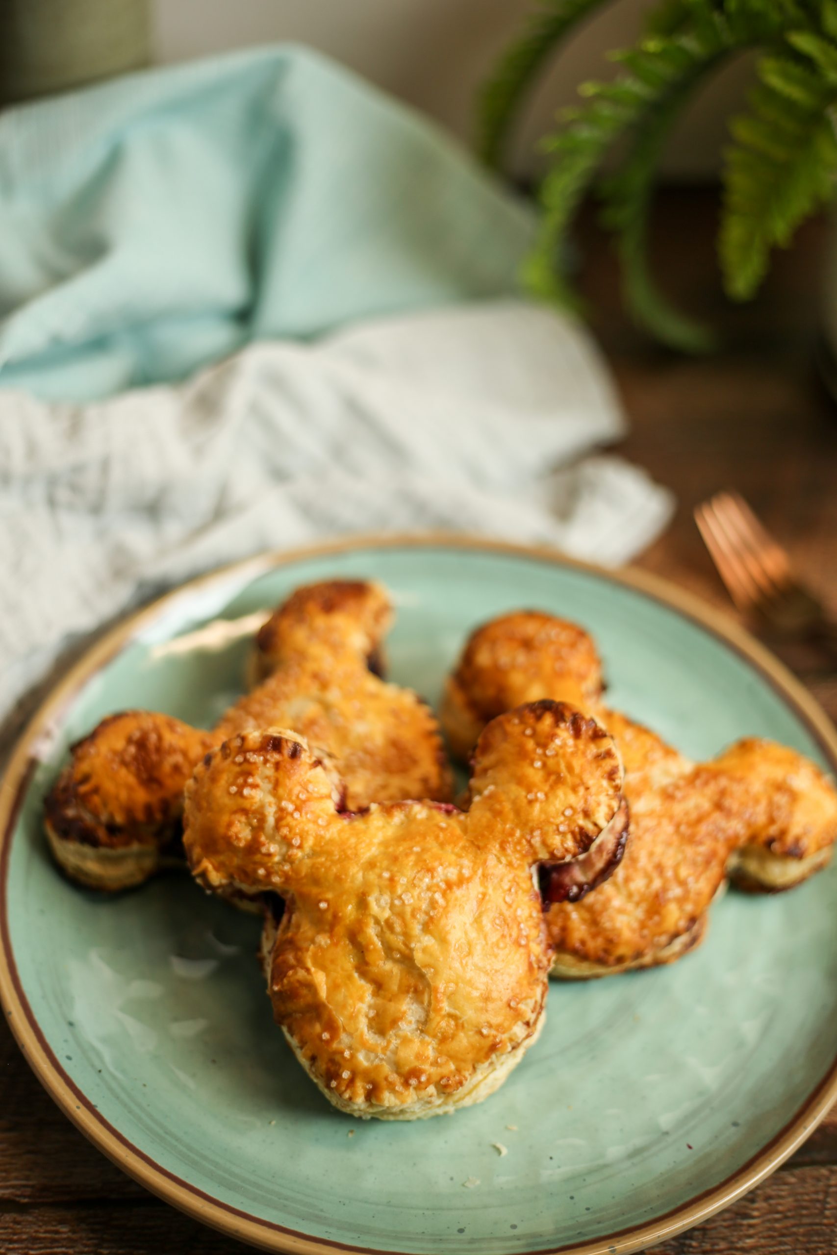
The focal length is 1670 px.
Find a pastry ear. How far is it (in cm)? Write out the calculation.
Location: (546, 780)
Opposite edges: (505, 714), (589, 847)
Apparent size = √((589 - 505)² + (847 - 714)²) = 157 px
Actual size ≈ 4.1 cm
Depth = focal length · actual size / apparent size = 1670 · 4.1 / 157 = 43.6 cm
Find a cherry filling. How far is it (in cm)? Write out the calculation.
Location: (586, 865)
Opposite edges: (544, 902), (627, 819)
Apparent size = √((627 - 544)² + (902 - 819)²) = 117 px
Actual size ≈ 3.1 cm
Depth = focal length · actual size / apparent size = 1670 · 3.1 / 117 = 44.2 cm
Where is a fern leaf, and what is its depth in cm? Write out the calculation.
Location: (609, 128)
Opposite edges: (526, 281), (709, 0)
Apparent size = √((709 - 526)² + (281 - 0)²) = 335 px
Actual size ≈ 12.4 cm
Depth = focal length · actual size / apparent size = 1670 · 12.4 / 335 = 61.8 cm
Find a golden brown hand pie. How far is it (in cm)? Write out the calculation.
Location: (405, 901)
Opposite edges: (277, 1014), (605, 736)
Apparent size = √((605 - 277)² + (1014 - 736)²) = 430 px
Actual size ≈ 10.8 cm
Depth = focal length · actual size / apparent size = 1670 · 10.8 / 430 = 41.9 cm
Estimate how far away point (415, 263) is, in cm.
68.6
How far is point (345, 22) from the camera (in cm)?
71.3
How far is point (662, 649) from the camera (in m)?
0.558
